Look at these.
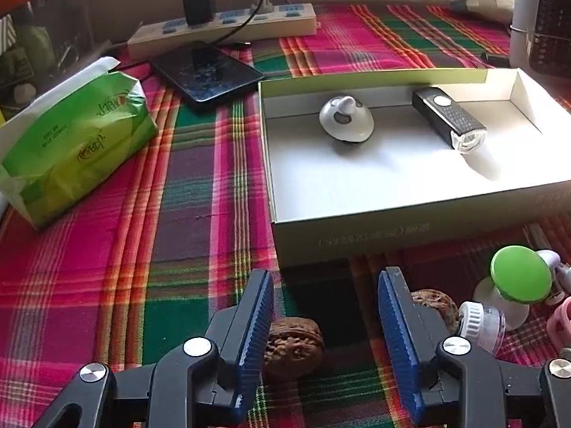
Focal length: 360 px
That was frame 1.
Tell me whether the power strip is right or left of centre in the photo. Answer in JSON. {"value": "left"}
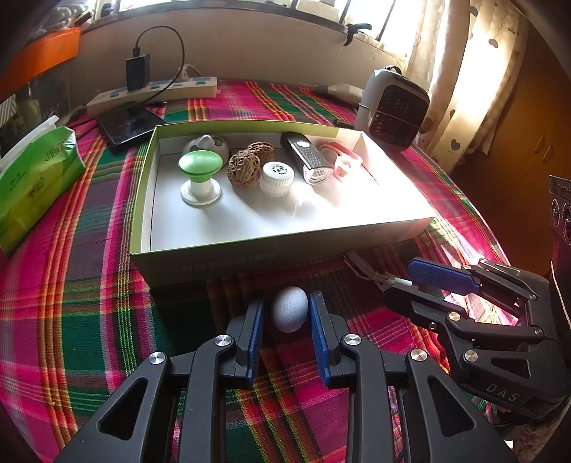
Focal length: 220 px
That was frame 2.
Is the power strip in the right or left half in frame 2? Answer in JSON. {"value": "left"}
